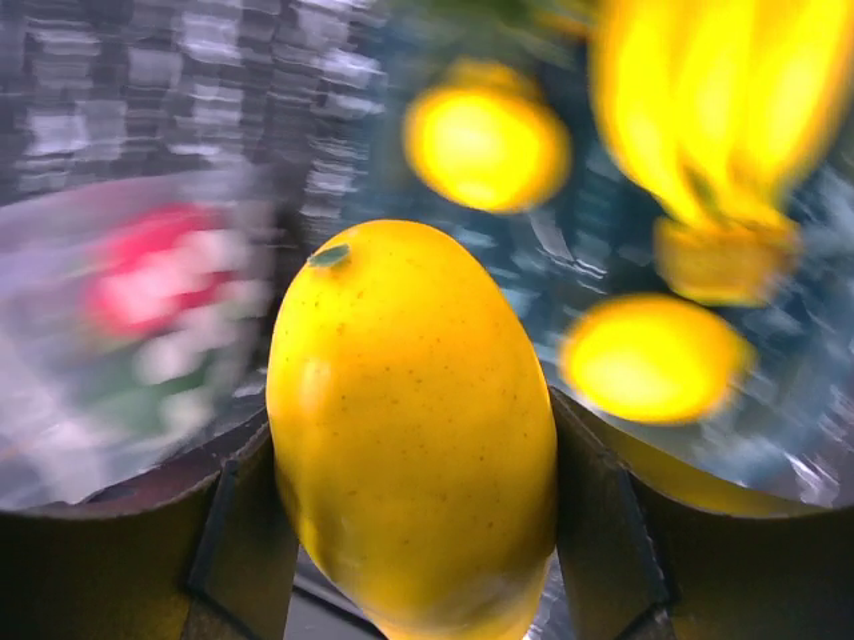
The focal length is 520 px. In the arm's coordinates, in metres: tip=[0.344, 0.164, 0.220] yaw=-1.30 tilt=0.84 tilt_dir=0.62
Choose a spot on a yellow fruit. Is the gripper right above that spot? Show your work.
Yellow fruit: pixel (410, 410)
Where the gripper would land: (540, 326)
Error right in the image ≈ 0.018 m (as if seen from straight overhead; perspective puts the point's pixel left of the landing spot)
Error up in the image ≈ 0.010 m (as if seen from straight overhead; perspective puts the point's pixel below the landing spot)
Image right, in the arm's axes = (cos(yaw), sin(yaw)) = (cos(-1.30), sin(-1.30)) = (0.267, -0.964)
Image up, in the arm's axes = (-sin(yaw), cos(yaw)) = (0.964, 0.267)
Move = error right * image right + error up * image up = 0.018 * (0.267, -0.964) + 0.010 * (0.964, 0.267) = (0.014, -0.015) m
New position = tip + move = (0.344, 0.164) + (0.014, -0.015) = (0.358, 0.149) m
Distance to move = sqrt(0.014^2 + (-0.015)^2) = 0.021 m
Lined up (within 0.02 m)? 0.021 >= 0.02, so no
